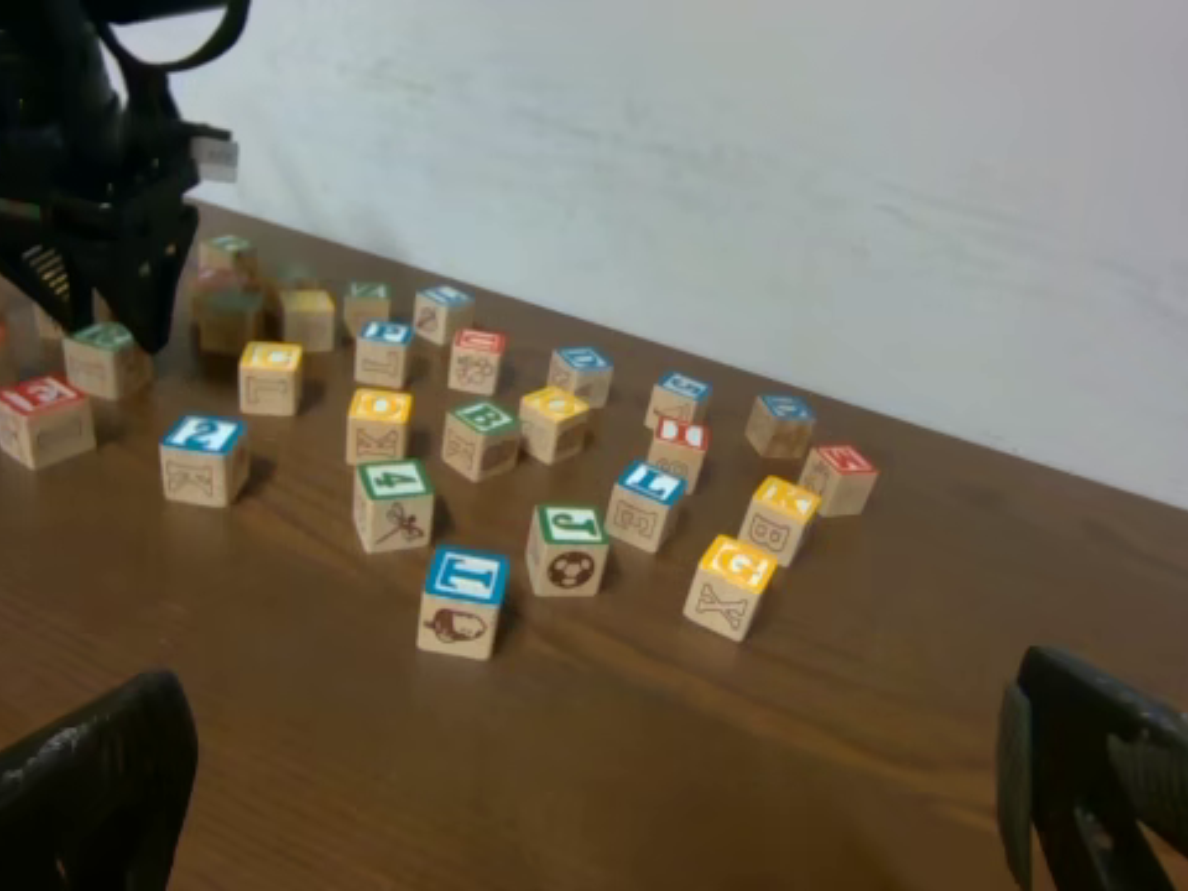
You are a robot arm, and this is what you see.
Determine the length of the blue-edged cube at (464, 585). Report lengths in inches.
=> 1.7 inches
Give your best guess for how wide the blue-edged cube at (464, 585) is. Report lengths in inches.
=> 1.2 inches
i need the depth for the yellow-faced cube at (733, 572)
Report lengths in inches.
=> 14.1 inches
Check whether the yellow-faced cube at (733, 572) measures more than 2 inches from side to side. Write 1 for yes and 0 for no.
=> 0
Give me the range from the camera to the blue-edged cube at (464, 585). Report lengths in inches.
=> 12.4 inches
